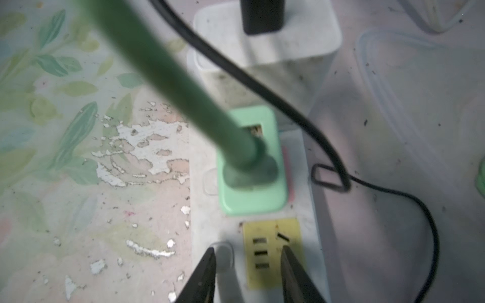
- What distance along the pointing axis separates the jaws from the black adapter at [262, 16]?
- About 1.2 centimetres
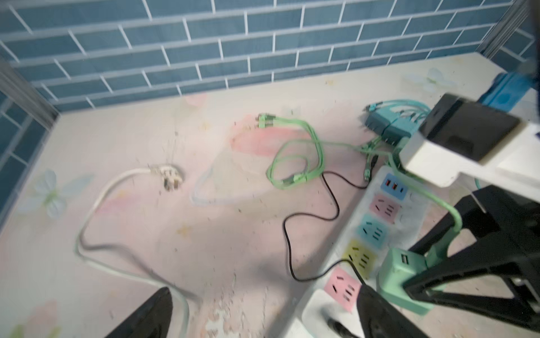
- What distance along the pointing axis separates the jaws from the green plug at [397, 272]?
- About 5.2 centimetres
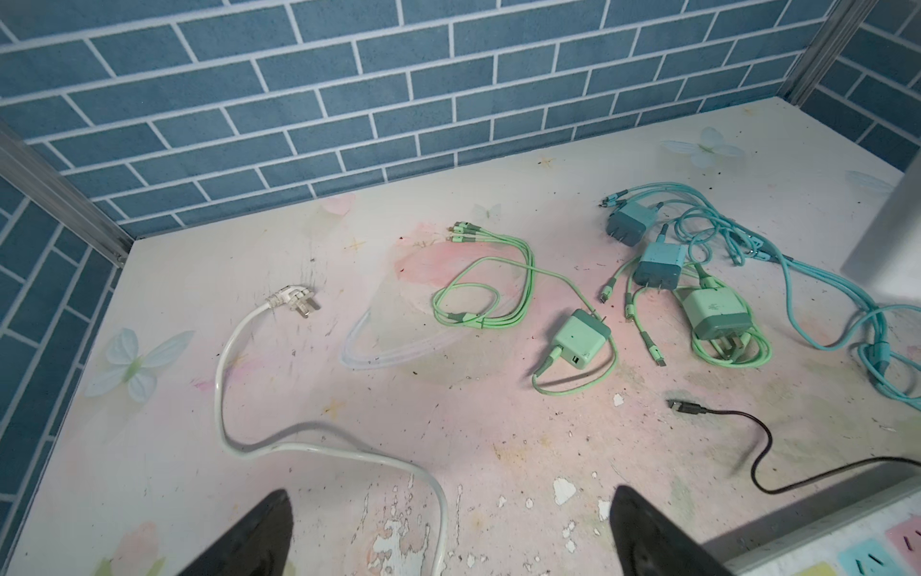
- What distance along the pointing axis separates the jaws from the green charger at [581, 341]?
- About 21.5 centimetres
